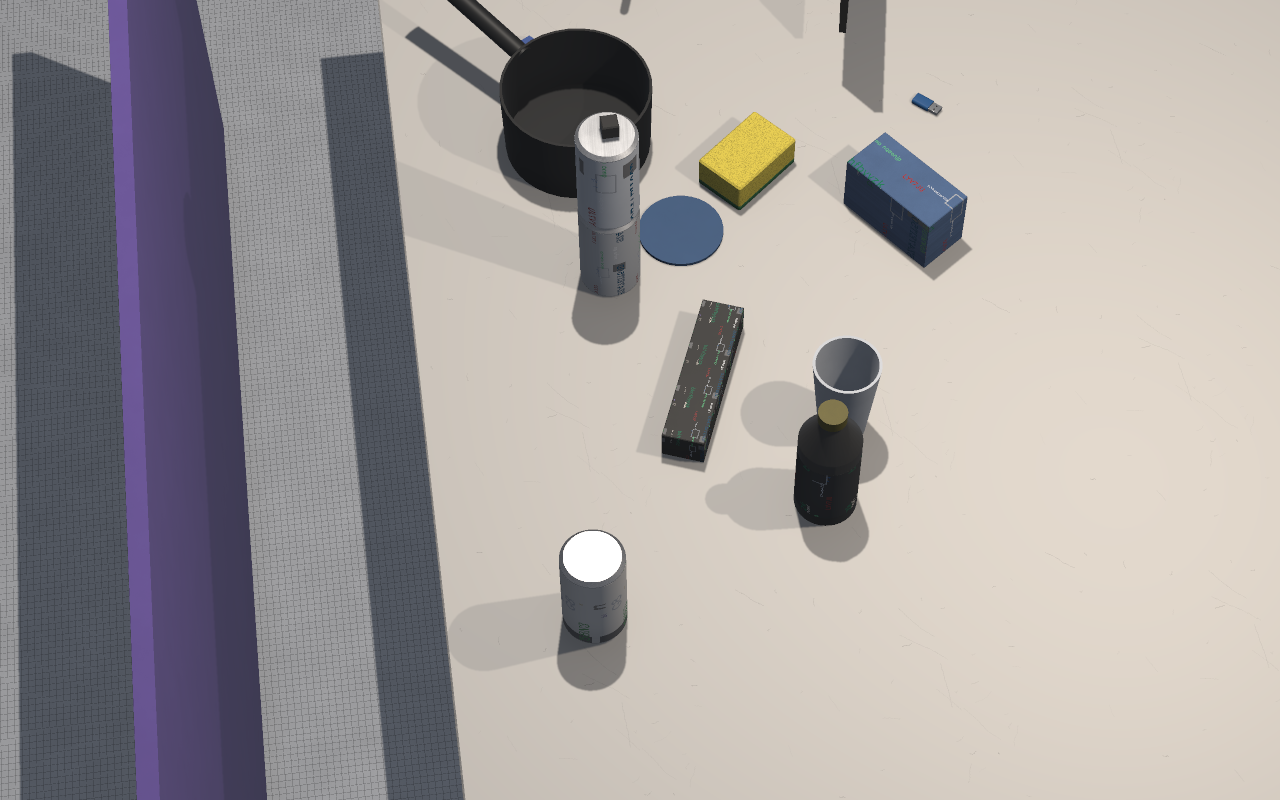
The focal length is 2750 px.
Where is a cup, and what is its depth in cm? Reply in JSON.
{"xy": [847, 375], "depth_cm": 288.1}
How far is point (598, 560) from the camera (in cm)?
268.3
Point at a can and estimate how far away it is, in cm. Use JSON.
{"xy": [607, 173], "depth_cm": 281.9}
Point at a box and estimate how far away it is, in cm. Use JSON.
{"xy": [904, 199], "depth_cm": 298.0}
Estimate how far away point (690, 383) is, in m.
2.898
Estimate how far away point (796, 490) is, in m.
2.829
